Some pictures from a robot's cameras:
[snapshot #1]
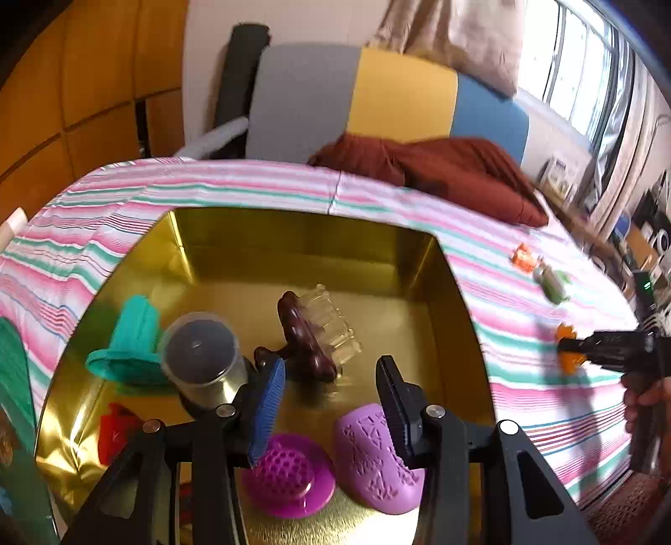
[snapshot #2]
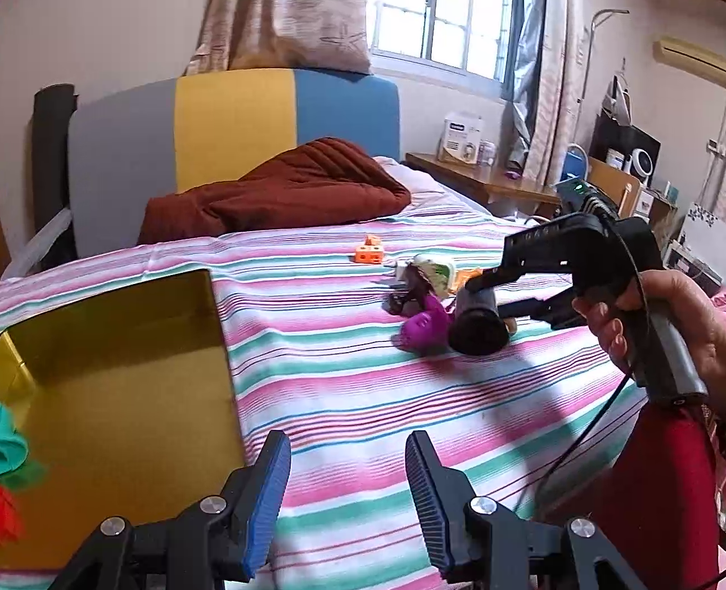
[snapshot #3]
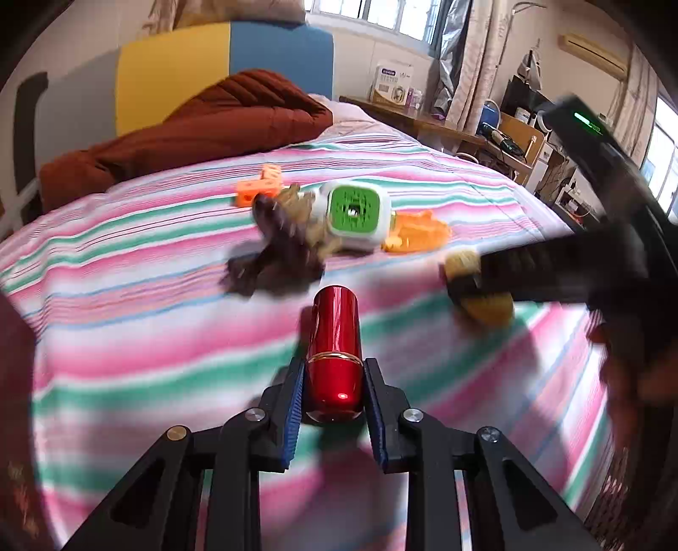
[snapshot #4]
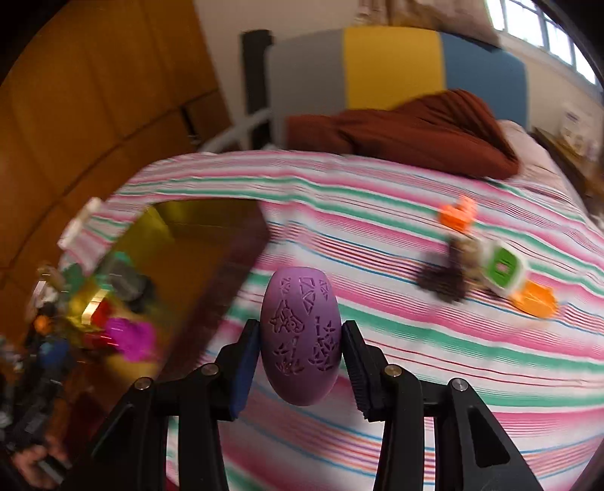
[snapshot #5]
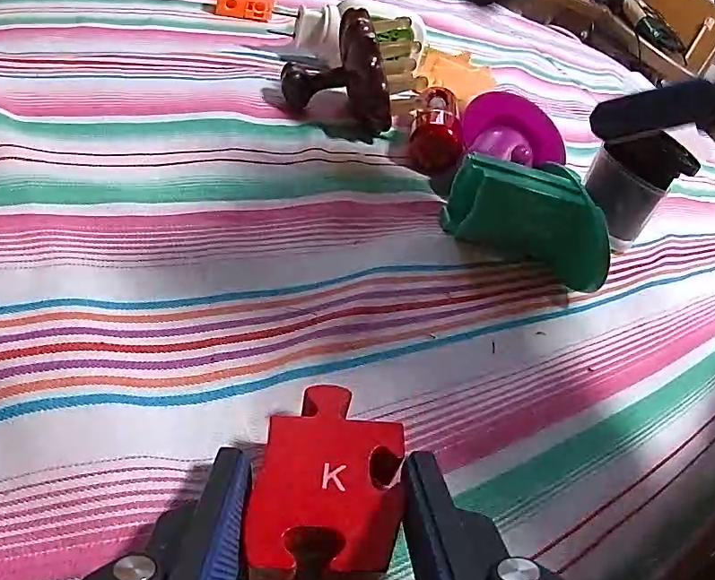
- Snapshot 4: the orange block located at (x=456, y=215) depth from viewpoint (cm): 24
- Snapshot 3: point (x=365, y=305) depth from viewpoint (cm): 16
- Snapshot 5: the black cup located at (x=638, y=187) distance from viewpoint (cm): 25
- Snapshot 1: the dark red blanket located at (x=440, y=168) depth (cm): 42
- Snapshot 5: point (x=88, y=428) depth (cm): 11
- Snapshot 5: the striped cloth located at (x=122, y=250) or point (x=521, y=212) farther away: point (x=521, y=212)
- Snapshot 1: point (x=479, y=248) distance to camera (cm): 34
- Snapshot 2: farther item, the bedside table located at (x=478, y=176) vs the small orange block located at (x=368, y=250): bedside table
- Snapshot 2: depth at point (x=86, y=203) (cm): 79
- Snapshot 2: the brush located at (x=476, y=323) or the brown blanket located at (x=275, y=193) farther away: brown blanket
